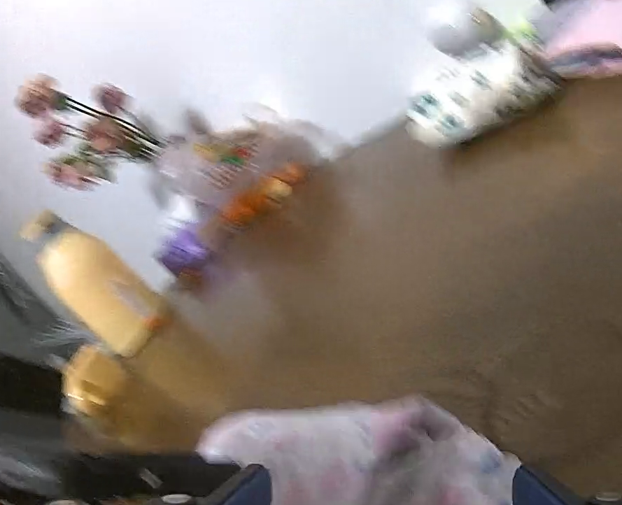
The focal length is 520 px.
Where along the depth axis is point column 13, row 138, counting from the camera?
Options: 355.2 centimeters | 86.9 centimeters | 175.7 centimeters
175.7 centimeters
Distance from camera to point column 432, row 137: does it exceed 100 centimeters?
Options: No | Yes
No
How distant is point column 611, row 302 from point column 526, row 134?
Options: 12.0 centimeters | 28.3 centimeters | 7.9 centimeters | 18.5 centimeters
28.3 centimeters
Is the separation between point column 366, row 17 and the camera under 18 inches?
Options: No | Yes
No
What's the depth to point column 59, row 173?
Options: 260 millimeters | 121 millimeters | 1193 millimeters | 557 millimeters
1193 millimeters
